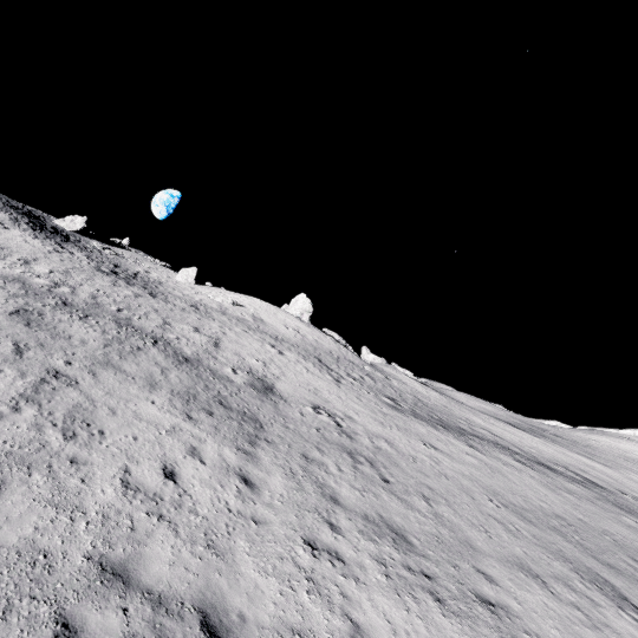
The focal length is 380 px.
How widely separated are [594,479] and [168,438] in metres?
30.5

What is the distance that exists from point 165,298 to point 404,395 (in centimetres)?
2193

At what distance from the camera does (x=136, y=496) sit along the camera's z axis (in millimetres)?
7661

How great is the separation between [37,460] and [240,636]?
17.4 feet

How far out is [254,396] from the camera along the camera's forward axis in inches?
642

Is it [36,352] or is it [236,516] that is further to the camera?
[36,352]

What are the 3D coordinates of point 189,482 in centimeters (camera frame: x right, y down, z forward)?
(-304, 384, 880)

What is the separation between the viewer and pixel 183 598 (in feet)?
19.3

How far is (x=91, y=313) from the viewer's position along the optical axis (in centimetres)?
1893

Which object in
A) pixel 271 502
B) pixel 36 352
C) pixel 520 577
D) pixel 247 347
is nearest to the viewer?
pixel 271 502

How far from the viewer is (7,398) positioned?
30.4 feet

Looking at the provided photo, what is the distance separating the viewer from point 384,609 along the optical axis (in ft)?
23.9

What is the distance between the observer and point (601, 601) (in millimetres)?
10555

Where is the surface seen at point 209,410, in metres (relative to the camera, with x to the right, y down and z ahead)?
(-3.84, 3.22, 13.15)

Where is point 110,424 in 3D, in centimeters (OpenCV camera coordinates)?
(-556, 283, 993)

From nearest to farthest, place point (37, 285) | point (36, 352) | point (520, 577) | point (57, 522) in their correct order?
point (57, 522), point (520, 577), point (36, 352), point (37, 285)

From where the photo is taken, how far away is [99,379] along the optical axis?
40.2 ft

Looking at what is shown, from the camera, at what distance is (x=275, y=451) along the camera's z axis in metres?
12.0

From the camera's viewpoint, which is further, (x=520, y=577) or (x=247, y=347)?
(x=247, y=347)

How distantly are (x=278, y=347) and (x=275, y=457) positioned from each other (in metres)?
17.7

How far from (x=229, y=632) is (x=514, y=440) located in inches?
1245

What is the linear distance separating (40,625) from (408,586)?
668 centimetres

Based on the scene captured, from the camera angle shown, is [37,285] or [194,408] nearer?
[194,408]
